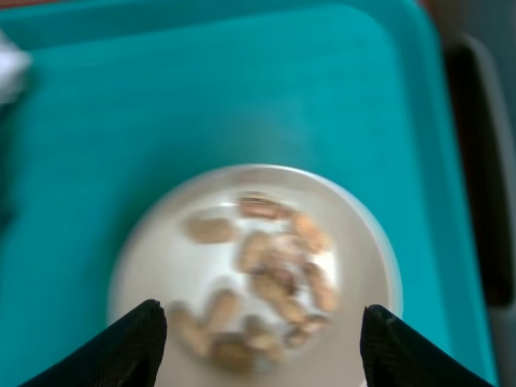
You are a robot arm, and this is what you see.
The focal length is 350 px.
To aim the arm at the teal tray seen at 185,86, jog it 4.2 cm to the left and 4.1 cm up.
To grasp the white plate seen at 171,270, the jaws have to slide left.
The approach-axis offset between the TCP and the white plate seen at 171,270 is 7.5 cm.
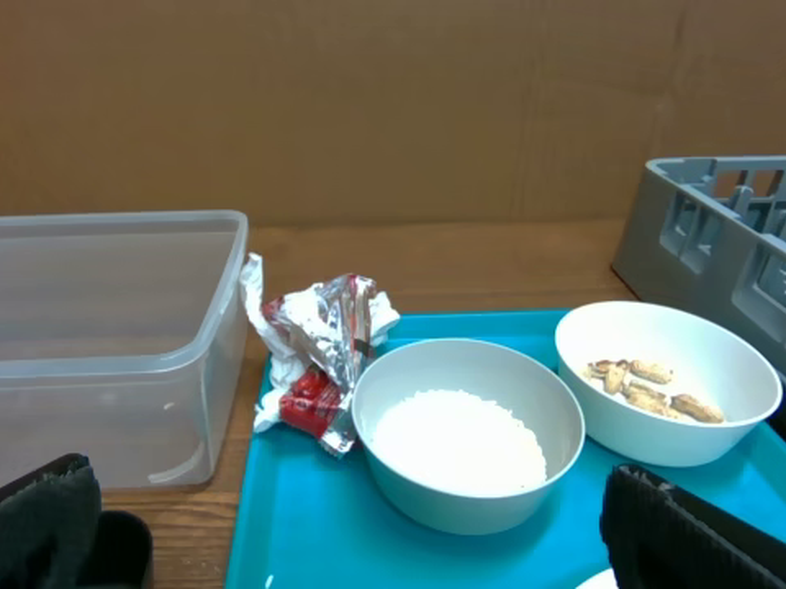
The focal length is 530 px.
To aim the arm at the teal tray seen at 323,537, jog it 1.4 cm to the left and 15.6 cm down.
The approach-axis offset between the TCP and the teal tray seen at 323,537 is 11.7 cm.
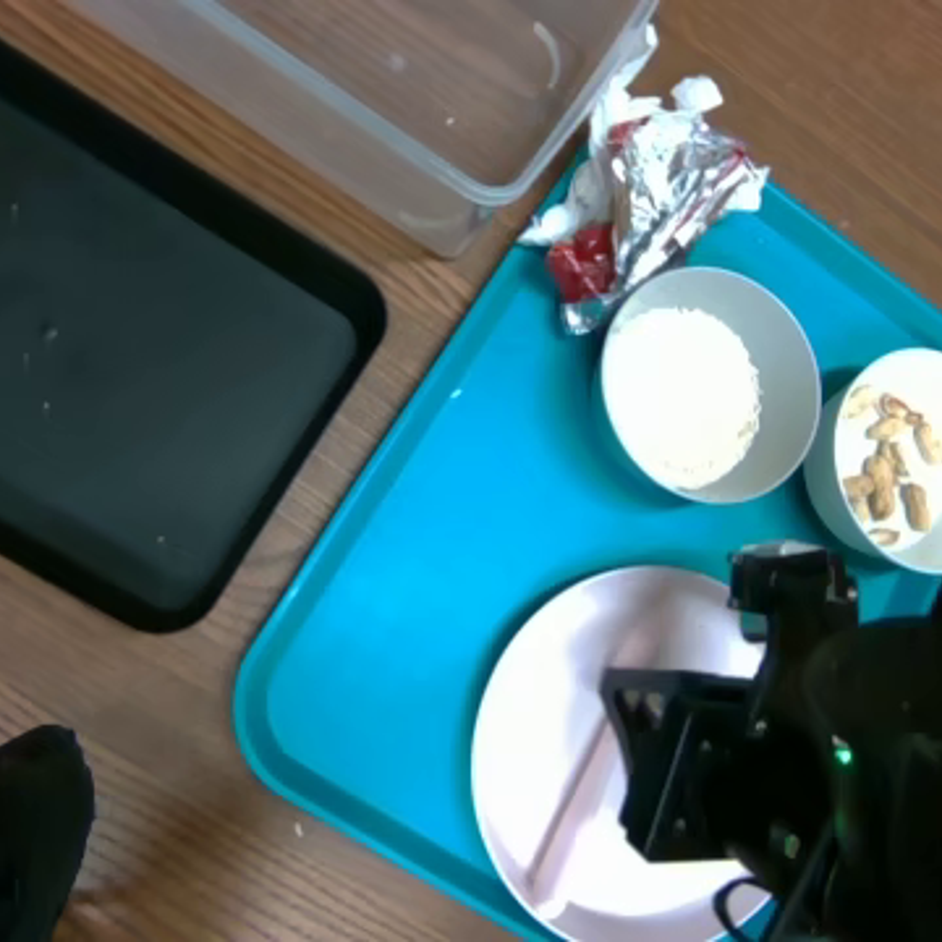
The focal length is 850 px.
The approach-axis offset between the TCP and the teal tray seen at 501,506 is 31.2 cm.
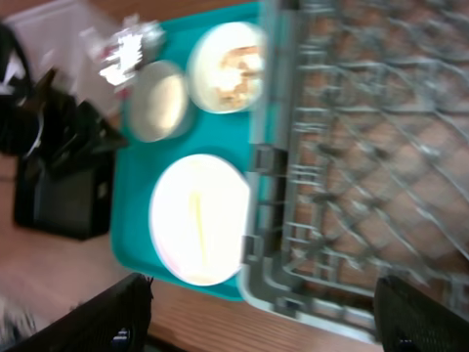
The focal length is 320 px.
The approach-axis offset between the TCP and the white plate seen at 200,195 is 34.5 cm.
